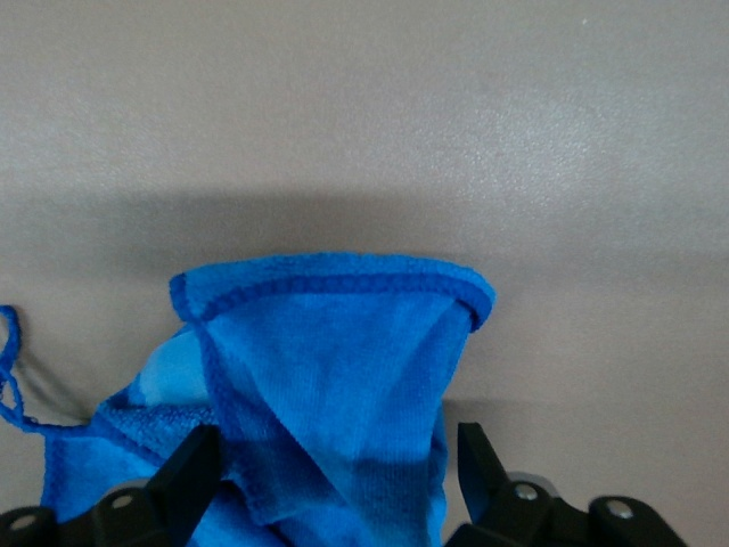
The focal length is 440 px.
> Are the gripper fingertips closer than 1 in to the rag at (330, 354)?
no
